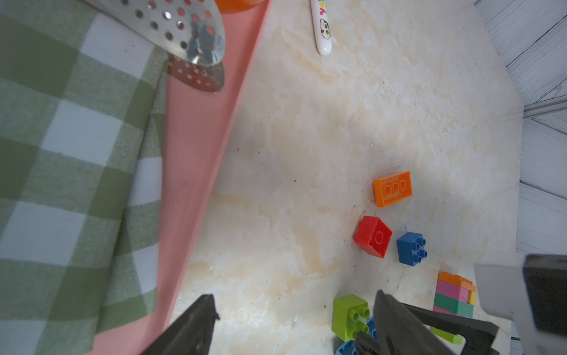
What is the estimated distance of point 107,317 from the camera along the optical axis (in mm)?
110

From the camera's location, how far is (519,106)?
1.966ft

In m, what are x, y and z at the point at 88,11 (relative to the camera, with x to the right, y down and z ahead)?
(-0.102, -0.083, 0.100)

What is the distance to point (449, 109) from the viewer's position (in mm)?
352

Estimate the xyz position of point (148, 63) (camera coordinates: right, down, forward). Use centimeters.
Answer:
(-8.1, -6.6, 11.3)

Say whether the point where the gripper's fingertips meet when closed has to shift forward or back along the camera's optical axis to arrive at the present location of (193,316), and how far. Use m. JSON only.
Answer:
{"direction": "back", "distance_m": 0.020}

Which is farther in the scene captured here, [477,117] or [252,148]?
[477,117]

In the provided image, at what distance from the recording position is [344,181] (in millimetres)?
217

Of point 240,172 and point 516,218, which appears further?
point 516,218

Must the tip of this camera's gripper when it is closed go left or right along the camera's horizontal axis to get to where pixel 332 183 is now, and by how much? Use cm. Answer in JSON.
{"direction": "right", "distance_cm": 4.5}

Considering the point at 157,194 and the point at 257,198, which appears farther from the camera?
the point at 257,198

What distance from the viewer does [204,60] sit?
0.095 m

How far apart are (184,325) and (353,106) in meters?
0.234

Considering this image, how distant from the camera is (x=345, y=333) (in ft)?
0.615

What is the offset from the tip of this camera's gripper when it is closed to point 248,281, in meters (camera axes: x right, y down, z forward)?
(-0.034, 0.021, 0.066)

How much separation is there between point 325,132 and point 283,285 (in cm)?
14.4

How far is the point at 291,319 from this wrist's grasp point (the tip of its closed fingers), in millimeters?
106

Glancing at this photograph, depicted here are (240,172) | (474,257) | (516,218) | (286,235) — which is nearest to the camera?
(240,172)

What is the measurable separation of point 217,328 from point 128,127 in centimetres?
13.9

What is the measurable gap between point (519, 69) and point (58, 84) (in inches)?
35.22

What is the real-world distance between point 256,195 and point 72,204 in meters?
0.105

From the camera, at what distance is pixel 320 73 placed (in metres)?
0.203

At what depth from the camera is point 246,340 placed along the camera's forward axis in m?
0.159

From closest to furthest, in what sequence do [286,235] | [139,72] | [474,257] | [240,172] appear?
[139,72] → [240,172] → [286,235] → [474,257]

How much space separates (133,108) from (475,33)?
2.069ft

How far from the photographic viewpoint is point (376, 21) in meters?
0.250

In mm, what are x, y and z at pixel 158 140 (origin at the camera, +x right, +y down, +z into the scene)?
(-81, -28, 122)
